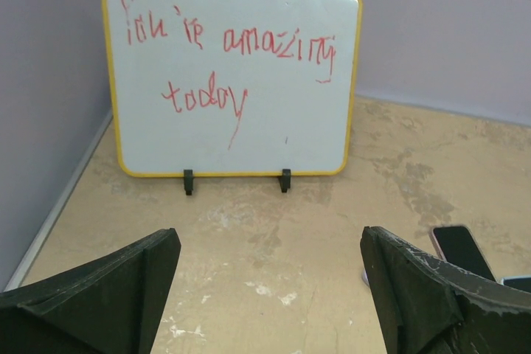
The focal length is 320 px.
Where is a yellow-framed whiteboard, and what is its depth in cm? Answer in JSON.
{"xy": [234, 69], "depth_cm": 44.5}
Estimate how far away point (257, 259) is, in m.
0.44
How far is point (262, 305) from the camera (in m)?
0.41
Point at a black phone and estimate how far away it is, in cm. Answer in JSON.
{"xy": [527, 283], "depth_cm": 48.3}
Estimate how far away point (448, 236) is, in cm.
51.2
